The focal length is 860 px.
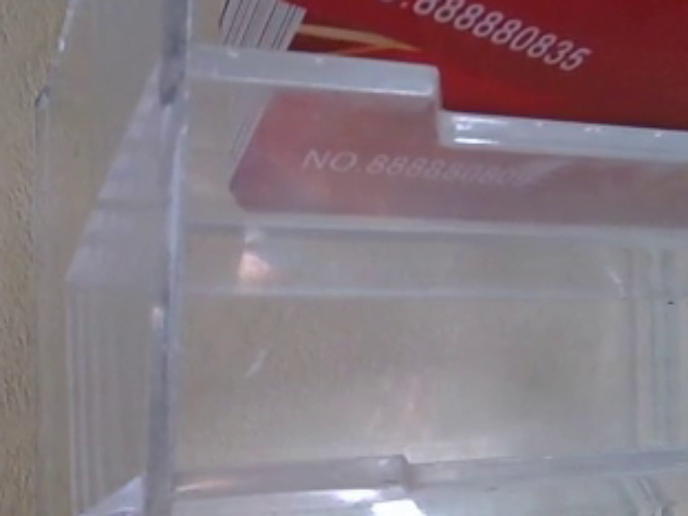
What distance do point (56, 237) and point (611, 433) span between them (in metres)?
0.099

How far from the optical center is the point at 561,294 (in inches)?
5.93

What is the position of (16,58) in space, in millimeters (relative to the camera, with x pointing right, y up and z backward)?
(-44, 27, -112)

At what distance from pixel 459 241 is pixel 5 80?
0.073 metres

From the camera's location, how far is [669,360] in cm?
16.0

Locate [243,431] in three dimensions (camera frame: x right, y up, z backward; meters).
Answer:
(-0.015, -0.025, -0.123)

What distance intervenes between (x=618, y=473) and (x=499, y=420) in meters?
0.026

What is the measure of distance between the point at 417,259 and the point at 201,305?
0.119 ft

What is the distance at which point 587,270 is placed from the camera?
15.3 cm

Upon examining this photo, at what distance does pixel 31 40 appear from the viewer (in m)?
0.113

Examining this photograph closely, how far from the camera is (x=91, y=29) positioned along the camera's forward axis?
10.7cm

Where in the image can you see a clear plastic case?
(393,349)

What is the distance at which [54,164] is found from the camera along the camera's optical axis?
113 mm

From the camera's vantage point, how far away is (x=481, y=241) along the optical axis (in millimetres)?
143

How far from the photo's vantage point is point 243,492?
0.123 metres
